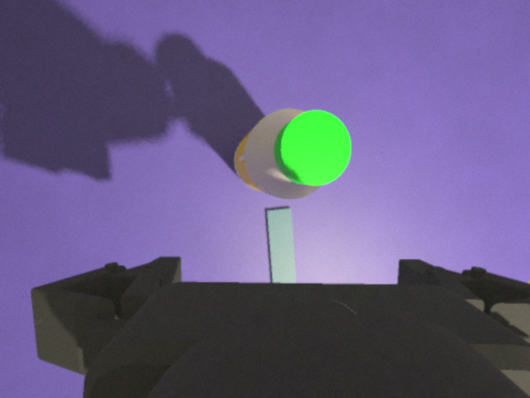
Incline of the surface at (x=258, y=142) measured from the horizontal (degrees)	64
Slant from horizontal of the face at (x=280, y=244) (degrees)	0
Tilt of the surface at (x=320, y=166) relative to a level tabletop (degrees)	0
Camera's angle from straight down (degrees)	12
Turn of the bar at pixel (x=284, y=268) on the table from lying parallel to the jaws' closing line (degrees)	85
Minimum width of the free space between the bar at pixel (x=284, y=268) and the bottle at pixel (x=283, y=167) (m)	0.017
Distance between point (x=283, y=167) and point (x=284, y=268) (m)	0.140
